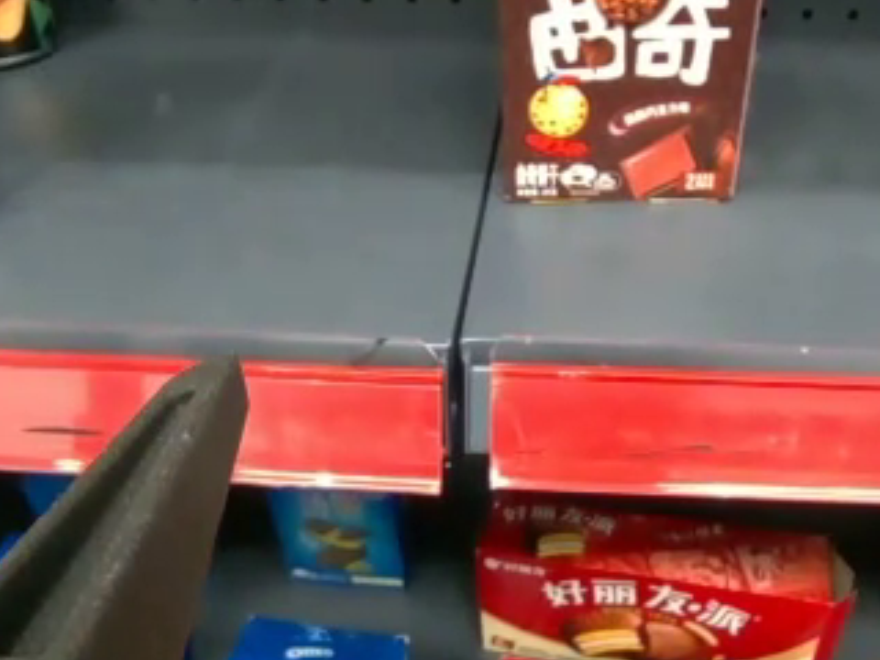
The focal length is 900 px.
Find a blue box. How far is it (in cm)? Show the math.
Position in the image: (336, 526)
Endpoints: (281, 537), (400, 537)
Apparent size = 400 − 281 = 119 px
Actual size ≈ 9.1 cm
Depth = focal length × actual size ÷ apparent size = 900 × 9.1 ÷ 119 = 68.8 cm
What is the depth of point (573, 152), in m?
0.324
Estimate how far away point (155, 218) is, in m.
0.334
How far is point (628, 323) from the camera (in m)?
0.276
